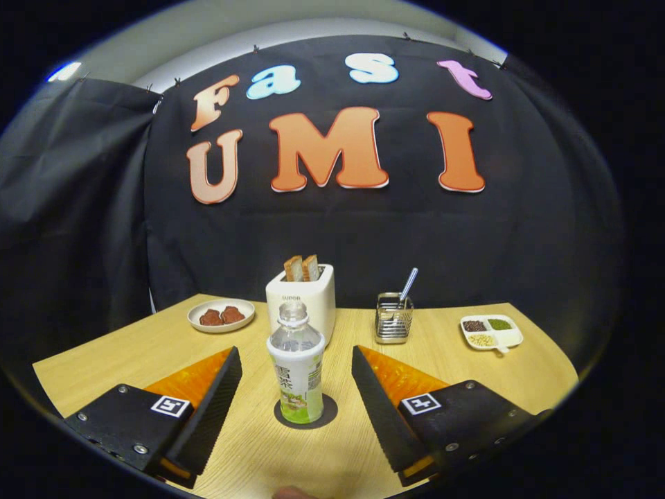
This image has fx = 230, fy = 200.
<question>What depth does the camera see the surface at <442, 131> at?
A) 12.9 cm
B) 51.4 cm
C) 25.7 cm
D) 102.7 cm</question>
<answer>B)</answer>
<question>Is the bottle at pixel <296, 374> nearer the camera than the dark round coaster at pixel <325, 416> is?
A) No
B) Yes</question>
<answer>B)</answer>
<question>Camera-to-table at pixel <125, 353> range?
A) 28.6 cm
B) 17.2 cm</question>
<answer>A)</answer>
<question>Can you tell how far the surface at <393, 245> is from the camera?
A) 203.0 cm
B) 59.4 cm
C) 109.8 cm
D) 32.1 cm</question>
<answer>B)</answer>
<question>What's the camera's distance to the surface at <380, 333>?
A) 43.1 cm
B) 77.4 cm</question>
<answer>A)</answer>
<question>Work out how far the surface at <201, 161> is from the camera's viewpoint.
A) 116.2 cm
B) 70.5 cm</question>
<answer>B)</answer>
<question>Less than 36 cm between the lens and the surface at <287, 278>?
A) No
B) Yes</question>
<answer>A)</answer>
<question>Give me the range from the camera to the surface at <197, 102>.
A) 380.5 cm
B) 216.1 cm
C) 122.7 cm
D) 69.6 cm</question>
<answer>D)</answer>
